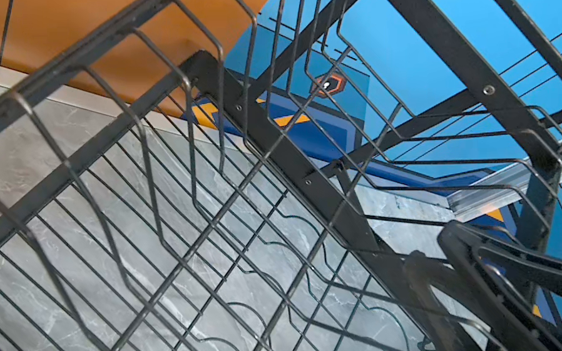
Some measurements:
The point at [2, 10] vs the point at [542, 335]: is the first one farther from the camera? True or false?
true
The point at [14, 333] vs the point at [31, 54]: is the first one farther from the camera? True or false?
false
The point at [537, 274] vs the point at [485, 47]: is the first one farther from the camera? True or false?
false
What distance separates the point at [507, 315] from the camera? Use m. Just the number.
0.180
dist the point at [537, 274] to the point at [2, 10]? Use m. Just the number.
0.429
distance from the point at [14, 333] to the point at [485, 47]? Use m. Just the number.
0.542
